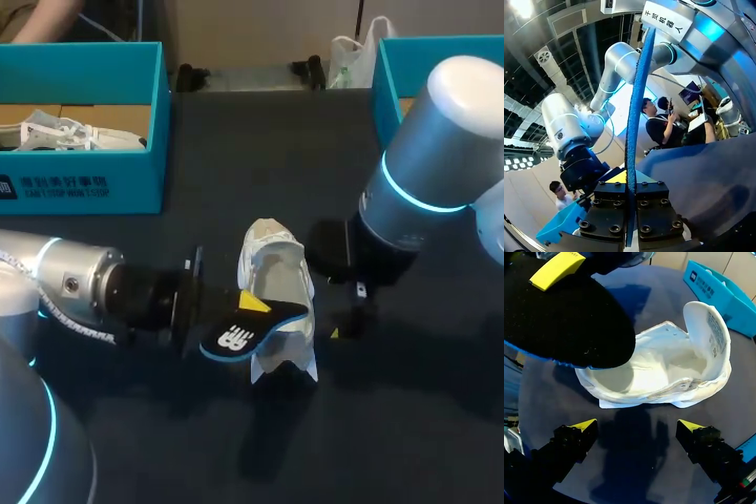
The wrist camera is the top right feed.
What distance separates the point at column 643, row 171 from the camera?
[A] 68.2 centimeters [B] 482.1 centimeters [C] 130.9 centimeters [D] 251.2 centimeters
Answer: [A]
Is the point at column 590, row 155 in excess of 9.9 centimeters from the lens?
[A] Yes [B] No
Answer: [A]
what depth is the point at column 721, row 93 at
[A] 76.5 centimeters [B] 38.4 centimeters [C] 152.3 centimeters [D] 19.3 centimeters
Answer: [C]
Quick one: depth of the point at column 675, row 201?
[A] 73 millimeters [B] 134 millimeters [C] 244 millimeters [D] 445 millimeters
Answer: [C]
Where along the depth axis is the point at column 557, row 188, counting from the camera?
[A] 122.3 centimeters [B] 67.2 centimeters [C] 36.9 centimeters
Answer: [A]
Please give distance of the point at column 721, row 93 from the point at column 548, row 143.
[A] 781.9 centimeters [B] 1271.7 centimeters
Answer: [A]
